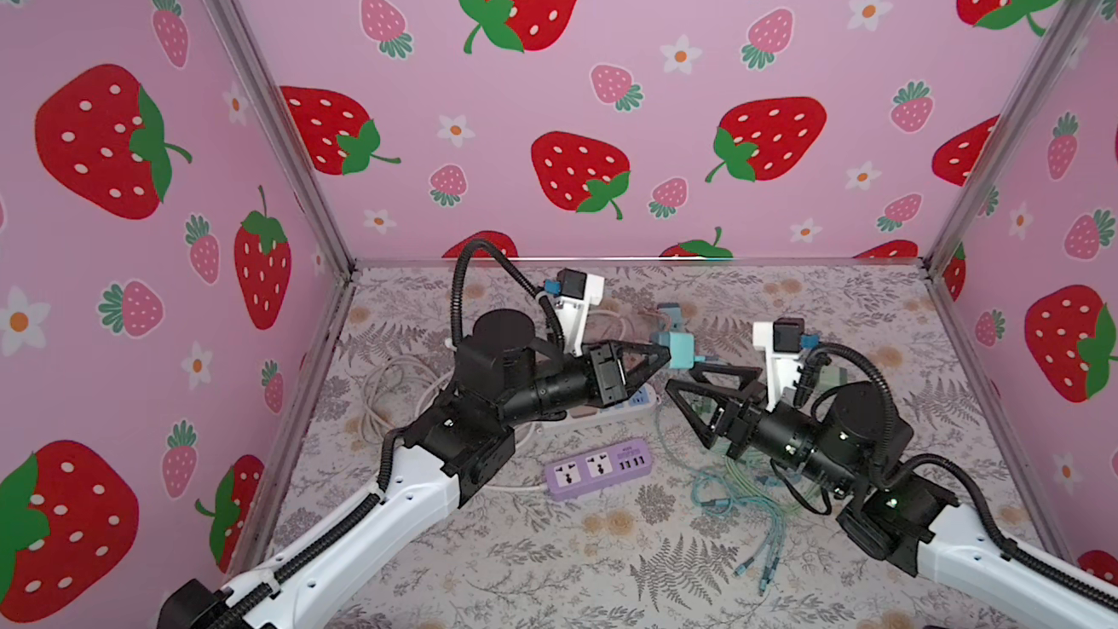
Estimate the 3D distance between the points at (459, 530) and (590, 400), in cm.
38.8
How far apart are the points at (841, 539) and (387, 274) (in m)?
0.933
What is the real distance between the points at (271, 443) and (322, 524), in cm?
64.9
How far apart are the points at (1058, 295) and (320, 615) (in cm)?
105.1
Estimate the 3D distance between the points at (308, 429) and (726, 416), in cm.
72.6
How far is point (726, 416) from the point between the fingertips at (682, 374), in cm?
9.2
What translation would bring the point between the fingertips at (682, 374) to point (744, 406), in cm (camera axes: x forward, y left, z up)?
-8.8, -5.0, -2.3
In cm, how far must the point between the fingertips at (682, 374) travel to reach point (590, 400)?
11.2
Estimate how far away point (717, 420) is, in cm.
63.2
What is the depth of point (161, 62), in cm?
78.2
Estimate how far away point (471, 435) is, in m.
0.565
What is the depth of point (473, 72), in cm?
96.3
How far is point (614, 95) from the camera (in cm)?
101.3
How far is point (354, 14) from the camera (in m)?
0.902
